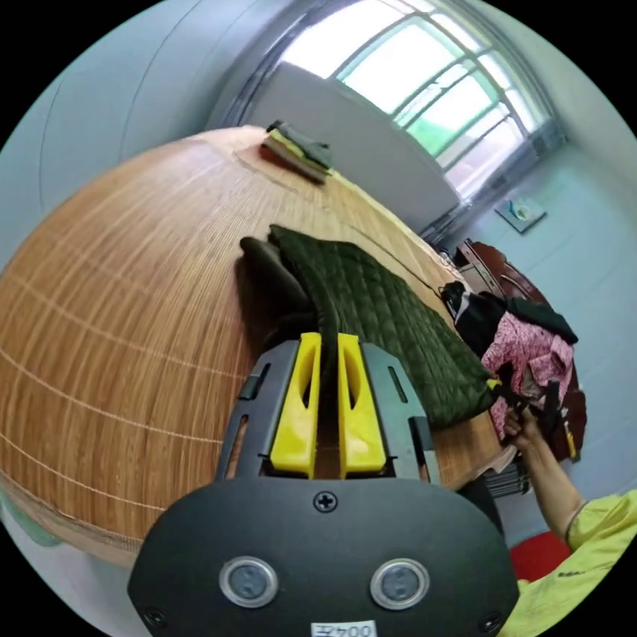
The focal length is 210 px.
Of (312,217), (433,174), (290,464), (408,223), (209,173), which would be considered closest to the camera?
(290,464)

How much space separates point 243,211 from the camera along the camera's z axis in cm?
34.1

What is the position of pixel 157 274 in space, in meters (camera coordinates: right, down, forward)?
(-0.171, -0.051, 0.184)

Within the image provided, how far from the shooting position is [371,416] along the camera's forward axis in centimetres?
7.1

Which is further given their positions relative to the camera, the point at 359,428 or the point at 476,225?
the point at 476,225

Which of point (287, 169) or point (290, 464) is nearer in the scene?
point (290, 464)

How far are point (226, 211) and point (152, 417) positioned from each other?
322mm

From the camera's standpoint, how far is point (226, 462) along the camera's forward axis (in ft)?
0.186

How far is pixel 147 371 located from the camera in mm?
135

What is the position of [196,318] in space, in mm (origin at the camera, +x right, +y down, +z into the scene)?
(-122, -2, 190)

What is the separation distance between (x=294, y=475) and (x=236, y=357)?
0.515 feet

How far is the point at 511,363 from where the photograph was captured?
1.844ft

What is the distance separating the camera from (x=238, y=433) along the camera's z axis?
66 mm

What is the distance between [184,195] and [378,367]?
0.368 meters

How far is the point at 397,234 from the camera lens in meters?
1.004

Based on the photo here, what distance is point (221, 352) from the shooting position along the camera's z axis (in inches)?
7.41

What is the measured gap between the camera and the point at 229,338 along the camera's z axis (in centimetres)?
20.2

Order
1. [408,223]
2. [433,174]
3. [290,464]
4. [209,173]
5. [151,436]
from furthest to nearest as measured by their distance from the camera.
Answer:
[408,223] > [433,174] > [209,173] > [151,436] > [290,464]

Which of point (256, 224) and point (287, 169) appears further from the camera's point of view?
point (287, 169)

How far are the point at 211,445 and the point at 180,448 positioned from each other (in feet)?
0.082

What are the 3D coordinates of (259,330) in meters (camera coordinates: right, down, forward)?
(-0.066, 0.013, 0.230)

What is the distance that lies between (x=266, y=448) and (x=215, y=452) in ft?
0.379

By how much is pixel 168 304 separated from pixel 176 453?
0.137 metres
